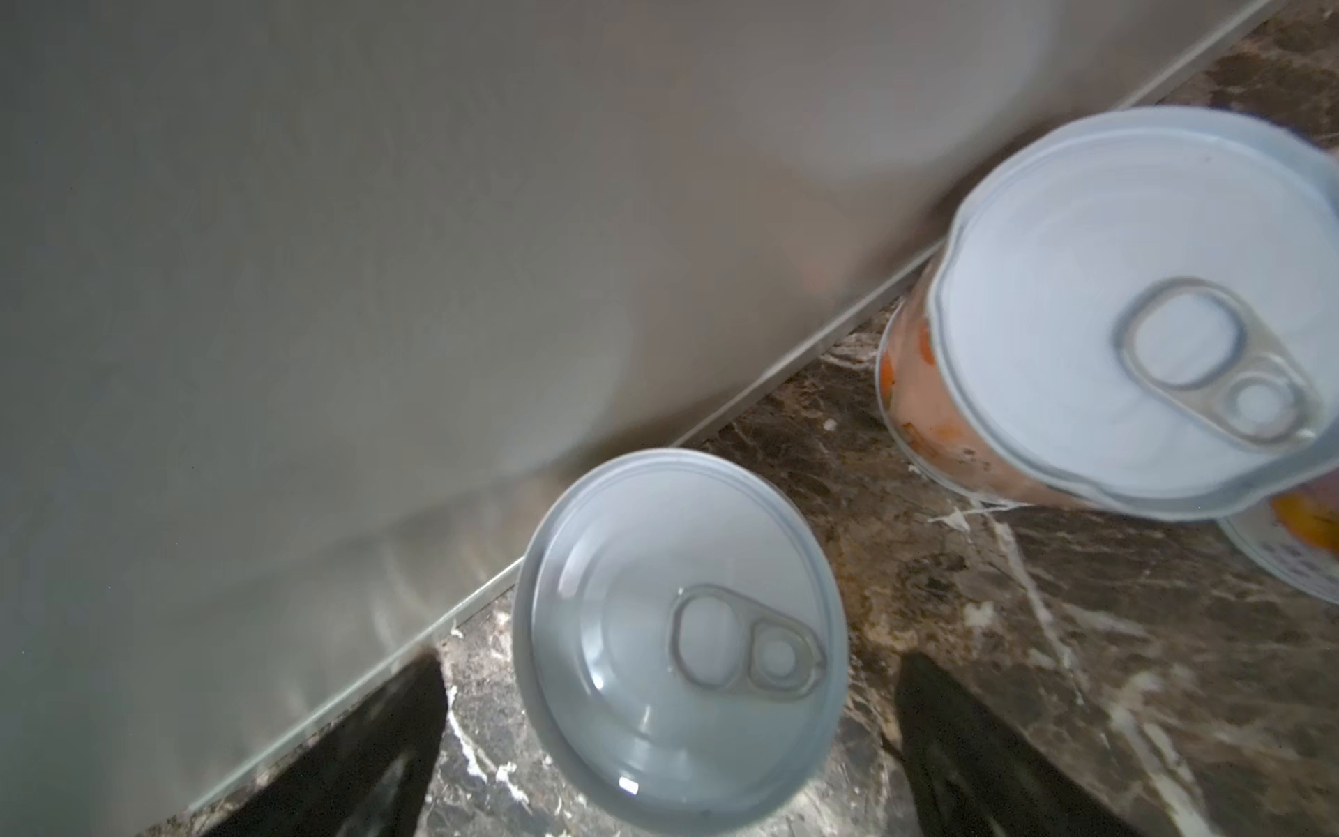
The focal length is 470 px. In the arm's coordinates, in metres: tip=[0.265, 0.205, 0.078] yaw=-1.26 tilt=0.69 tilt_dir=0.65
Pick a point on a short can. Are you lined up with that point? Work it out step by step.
Short can: at (681, 630)
Going straight down, the gripper lands at: (674, 667)
Gap right in the image ≈ 0.002 m
Gap up in the image ≈ 0.008 m
Image right, in the arm's axes = (cos(yaw), sin(yaw)) = (cos(-1.26), sin(-1.26)) = (0.306, -0.952)
Image up, in the arm's axes = (-sin(yaw), cos(yaw)) = (0.952, 0.306)
Move = gap right × image right + gap up × image up = 0.002 × (0.306, -0.952) + 0.008 × (0.952, 0.306) = (0.008, 0.001) m
New position = tip + move = (0.265, 0.205) + (0.008, 0.001) = (0.273, 0.206) m
Distance to move = √(0.008² + 0.001²) = 0.008 m
Lined up (within 0.02 m)? 0.008 < 0.02, so yes
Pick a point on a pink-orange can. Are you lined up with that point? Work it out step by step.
Pink-orange can: at (1130, 304)
Going straight down, the gripper lands at: (674, 667)
Gap right in the image ≈ 0.092 m
Gap up in the image ≈ 0.068 m
Image right, in the arm's axes = (cos(yaw), sin(yaw)) = (cos(-1.26), sin(-1.26)) = (0.306, -0.952)
Image up, in the arm's axes = (-sin(yaw), cos(yaw)) = (0.952, 0.306)
Move = gap right × image right + gap up × image up = 0.092 × (0.306, -0.952) + 0.068 × (0.952, 0.306) = (0.093, -0.067) m
New position = tip + move = (0.265, 0.205) + (0.093, -0.067) = (0.358, 0.138) m
Distance to move = √(0.093² + (-0.067)²) = 0.115 m
Lined up (within 0.02 m)? 0.115 ≥ 0.02, so no
